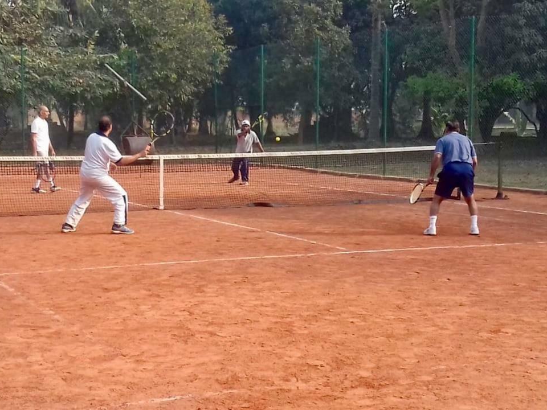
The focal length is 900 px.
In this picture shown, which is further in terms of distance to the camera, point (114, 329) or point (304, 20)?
point (304, 20)

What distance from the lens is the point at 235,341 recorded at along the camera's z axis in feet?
19.4

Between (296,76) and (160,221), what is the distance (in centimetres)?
1985

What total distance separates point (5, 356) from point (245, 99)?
23862 mm

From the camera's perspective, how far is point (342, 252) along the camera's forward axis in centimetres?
973

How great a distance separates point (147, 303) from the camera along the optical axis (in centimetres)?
705

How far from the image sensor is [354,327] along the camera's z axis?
634 centimetres

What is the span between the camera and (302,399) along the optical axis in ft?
15.5

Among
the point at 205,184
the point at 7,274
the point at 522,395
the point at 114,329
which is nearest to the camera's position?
the point at 522,395

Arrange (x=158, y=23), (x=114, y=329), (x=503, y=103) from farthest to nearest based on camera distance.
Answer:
(x=158, y=23)
(x=503, y=103)
(x=114, y=329)

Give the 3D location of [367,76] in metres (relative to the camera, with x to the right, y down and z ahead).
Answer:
(3.26, -4.49, 31.47)

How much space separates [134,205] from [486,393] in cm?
1073

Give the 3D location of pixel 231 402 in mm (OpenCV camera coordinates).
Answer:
(-220, 1023, 4659)

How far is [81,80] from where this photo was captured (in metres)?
28.0

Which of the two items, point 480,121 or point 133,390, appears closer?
point 133,390

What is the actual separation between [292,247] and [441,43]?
21.2 meters

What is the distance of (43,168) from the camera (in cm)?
1705

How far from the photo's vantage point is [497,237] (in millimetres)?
11031

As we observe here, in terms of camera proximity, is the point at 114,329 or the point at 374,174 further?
the point at 374,174

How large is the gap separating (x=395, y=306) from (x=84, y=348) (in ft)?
8.35

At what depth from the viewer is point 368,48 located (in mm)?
32117

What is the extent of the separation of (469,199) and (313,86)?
19.6 metres

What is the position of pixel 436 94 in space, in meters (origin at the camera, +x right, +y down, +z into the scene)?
(4.90, -3.32, 27.26)
